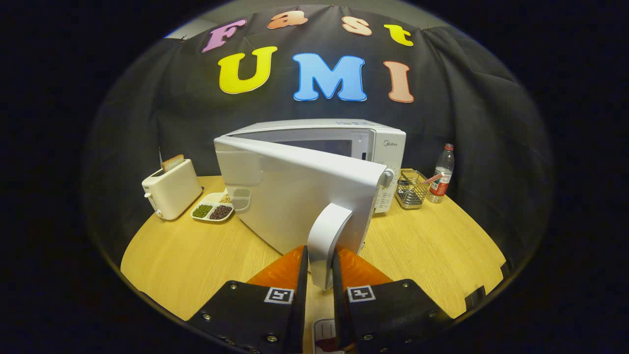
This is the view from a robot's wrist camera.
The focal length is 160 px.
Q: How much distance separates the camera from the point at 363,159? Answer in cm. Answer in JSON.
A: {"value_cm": 31.3}
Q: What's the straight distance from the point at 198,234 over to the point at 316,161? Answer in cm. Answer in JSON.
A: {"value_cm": 41.7}
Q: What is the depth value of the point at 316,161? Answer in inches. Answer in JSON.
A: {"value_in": 5.1}
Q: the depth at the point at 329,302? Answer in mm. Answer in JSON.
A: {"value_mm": 191}
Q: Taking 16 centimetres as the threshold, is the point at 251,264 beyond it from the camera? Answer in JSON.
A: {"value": true}
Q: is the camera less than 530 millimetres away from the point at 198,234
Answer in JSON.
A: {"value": true}
